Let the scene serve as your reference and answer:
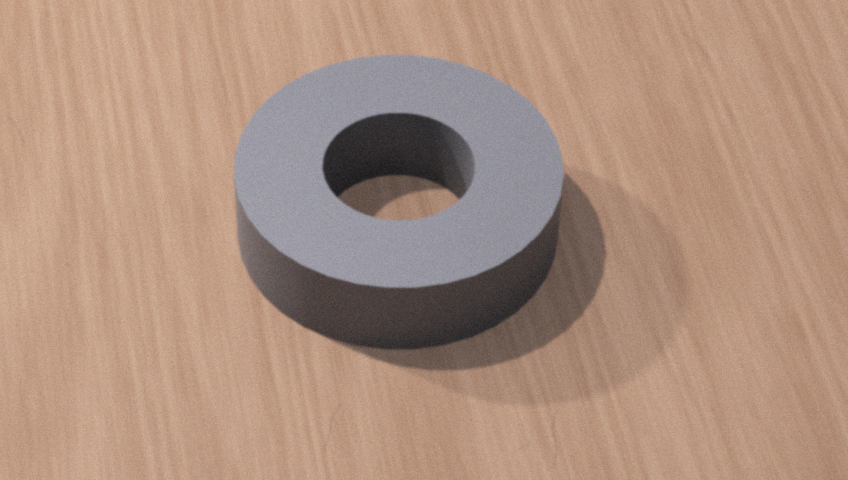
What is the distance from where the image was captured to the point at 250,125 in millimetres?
470

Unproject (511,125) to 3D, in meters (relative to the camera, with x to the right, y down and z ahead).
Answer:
(0.019, -0.024, 0.472)

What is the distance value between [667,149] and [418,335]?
8.2 centimetres

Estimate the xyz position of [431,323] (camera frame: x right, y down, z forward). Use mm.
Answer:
(2, 17, 448)

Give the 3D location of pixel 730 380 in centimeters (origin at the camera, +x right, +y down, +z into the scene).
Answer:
(6.2, 2.9, 44.9)

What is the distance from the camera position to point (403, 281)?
1.445ft

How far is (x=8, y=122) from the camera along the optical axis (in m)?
0.50

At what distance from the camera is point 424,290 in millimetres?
441

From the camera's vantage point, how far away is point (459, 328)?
452mm

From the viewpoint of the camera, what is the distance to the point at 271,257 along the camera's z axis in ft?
1.48

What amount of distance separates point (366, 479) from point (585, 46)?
0.447 feet

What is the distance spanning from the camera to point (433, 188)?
485mm

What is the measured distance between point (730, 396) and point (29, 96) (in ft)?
0.57

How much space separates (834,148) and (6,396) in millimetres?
191

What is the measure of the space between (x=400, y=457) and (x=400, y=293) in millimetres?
33

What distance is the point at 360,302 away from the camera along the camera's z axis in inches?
17.47

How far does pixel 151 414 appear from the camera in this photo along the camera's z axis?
17.34 inches

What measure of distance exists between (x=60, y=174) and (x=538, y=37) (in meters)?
0.12

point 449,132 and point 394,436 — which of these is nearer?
point 394,436
